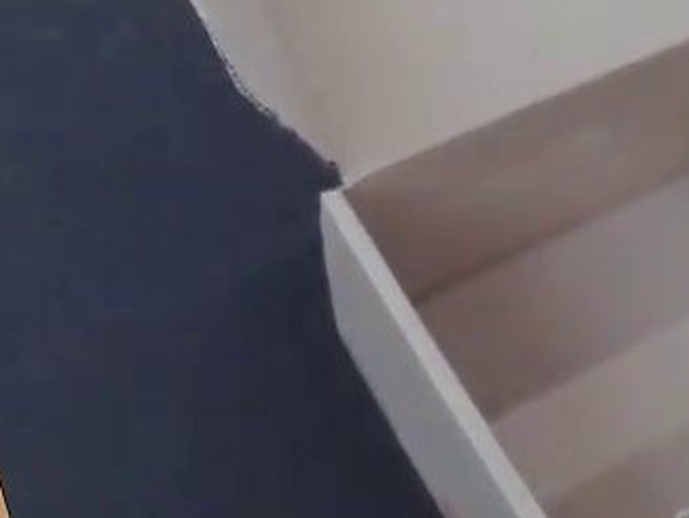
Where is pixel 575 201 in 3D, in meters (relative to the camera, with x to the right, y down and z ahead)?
(0.080, -0.020, 0.401)

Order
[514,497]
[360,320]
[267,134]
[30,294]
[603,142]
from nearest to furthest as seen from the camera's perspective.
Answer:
[514,497]
[360,320]
[603,142]
[30,294]
[267,134]

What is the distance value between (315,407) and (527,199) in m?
0.098

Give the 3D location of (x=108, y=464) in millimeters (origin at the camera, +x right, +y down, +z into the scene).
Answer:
(-80, 68, 379)

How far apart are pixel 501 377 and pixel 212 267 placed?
11.0 cm

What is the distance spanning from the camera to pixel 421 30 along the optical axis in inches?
13.06

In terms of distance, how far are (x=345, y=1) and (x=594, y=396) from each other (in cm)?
15.7

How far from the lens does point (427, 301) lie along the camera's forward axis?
40.4 centimetres

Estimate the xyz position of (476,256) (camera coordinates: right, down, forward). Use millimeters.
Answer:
(45, -1, 400)

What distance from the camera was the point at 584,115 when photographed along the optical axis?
1.162ft

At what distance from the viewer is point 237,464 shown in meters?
0.378

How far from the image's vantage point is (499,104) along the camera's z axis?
1.087 feet

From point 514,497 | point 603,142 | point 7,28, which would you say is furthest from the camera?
point 7,28

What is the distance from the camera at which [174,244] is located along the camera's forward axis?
0.421 metres

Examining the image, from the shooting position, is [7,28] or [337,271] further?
[7,28]

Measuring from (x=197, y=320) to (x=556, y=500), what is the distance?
0.451 ft

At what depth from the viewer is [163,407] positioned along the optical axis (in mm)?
389

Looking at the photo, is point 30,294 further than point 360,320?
Yes

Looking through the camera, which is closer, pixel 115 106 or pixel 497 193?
pixel 497 193

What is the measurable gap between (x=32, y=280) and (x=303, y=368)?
0.108 meters

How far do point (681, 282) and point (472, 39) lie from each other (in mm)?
131

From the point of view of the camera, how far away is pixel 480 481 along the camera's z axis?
296 mm

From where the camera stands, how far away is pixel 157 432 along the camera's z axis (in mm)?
384
